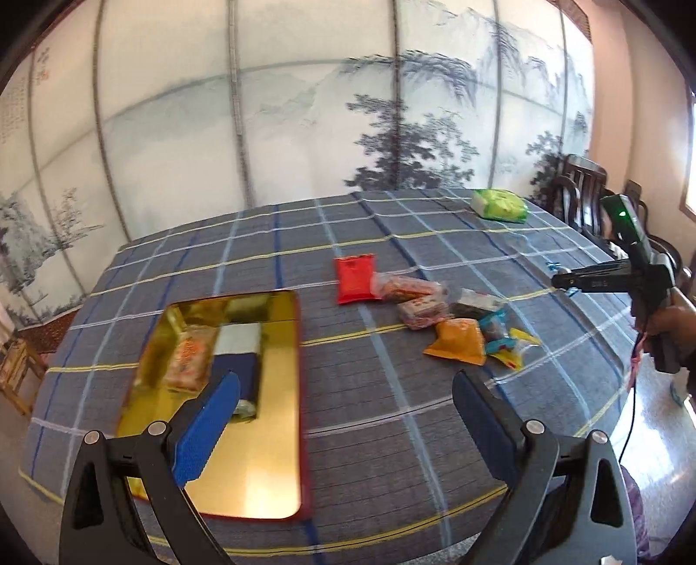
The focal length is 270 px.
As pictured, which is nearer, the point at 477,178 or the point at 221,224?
the point at 221,224

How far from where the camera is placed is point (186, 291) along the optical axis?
389 mm

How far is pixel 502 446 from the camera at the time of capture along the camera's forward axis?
0.061 m

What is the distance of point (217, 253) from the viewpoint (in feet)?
1.589

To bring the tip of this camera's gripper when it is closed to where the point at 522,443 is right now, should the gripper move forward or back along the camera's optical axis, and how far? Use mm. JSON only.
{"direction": "back", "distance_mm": 74}

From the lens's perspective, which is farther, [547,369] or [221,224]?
[221,224]

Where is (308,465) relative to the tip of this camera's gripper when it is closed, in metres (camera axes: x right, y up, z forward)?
(-0.032, -0.109, 0.062)

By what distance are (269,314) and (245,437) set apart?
0.501 feet

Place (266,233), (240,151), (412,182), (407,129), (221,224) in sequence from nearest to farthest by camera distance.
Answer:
(266,233)
(221,224)
(240,151)
(407,129)
(412,182)

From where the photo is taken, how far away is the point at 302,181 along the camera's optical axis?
797 mm

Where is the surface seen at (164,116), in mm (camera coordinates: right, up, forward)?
(-553, 546, 531)

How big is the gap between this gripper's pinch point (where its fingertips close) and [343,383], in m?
0.138

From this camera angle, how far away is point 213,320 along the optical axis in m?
0.310

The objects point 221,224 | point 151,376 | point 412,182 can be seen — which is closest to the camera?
point 151,376

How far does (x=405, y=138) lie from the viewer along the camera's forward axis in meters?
0.768

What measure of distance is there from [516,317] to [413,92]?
30.53 inches

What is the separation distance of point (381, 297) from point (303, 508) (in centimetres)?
25.8

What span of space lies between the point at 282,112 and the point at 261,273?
557 mm

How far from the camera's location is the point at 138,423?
0.184 m

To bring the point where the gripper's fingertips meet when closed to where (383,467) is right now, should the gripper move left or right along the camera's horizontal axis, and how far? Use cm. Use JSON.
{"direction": "right", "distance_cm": 3.1}

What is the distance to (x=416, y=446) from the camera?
20.2 centimetres

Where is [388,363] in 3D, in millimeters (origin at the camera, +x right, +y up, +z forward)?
(45, -72, 276)

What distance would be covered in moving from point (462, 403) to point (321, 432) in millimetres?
163

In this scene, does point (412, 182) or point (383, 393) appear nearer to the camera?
point (383, 393)

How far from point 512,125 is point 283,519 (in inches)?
53.48

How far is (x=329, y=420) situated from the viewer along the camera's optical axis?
22.8cm

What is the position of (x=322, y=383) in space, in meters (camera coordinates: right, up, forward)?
(-0.024, -0.088, 0.260)
